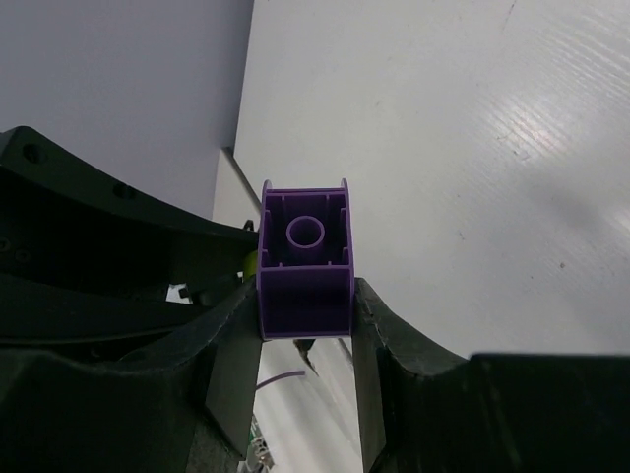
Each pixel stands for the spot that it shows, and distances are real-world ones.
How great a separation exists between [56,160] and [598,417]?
17.2 cm

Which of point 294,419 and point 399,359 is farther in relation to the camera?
point 294,419

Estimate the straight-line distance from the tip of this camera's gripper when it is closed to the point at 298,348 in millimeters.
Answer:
493

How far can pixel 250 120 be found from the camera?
1.971 ft

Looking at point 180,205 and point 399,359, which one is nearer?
point 399,359

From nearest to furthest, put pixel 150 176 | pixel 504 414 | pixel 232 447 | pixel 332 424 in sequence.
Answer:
1. pixel 504 414
2. pixel 232 447
3. pixel 332 424
4. pixel 150 176

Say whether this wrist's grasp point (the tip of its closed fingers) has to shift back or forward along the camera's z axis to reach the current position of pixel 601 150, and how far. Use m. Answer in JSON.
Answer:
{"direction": "forward", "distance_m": 0.057}

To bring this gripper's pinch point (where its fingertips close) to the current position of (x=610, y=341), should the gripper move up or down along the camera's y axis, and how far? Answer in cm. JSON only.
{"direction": "down", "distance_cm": 4.4}

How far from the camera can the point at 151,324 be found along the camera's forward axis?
13.8 centimetres

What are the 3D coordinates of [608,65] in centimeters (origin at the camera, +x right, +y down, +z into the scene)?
(14.7, -8.7, 19.7)

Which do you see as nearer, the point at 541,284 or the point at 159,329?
the point at 159,329

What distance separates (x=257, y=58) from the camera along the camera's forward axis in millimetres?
536

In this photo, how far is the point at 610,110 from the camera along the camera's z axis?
0.20m

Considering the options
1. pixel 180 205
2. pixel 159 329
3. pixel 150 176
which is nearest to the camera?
pixel 159 329

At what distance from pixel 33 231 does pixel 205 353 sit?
4.59 inches

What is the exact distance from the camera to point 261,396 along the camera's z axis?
33.65 inches

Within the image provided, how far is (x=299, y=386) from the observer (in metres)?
0.65

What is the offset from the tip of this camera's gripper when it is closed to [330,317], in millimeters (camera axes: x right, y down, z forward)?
(8, 13, -4)

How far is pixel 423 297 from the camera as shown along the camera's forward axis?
34.9 cm

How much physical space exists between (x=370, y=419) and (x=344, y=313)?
64 millimetres

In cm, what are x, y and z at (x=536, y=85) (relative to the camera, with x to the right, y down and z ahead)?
(12.8, -8.9, 22.8)

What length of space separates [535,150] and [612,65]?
5.6 centimetres

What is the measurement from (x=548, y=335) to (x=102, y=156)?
25.90 inches

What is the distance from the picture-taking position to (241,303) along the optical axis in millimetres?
111

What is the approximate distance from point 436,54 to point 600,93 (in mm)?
119

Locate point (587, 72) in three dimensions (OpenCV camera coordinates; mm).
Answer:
(142, -87, 205)

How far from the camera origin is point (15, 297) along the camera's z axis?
4.72 inches
